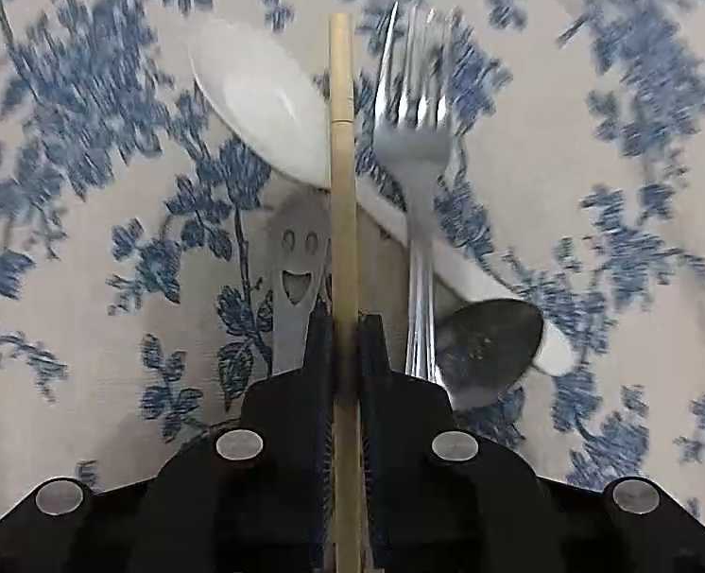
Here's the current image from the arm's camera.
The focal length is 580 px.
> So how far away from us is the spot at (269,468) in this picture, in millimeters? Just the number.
84
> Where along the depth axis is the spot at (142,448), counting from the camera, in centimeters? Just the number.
15.7
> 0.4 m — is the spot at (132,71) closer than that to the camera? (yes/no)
yes
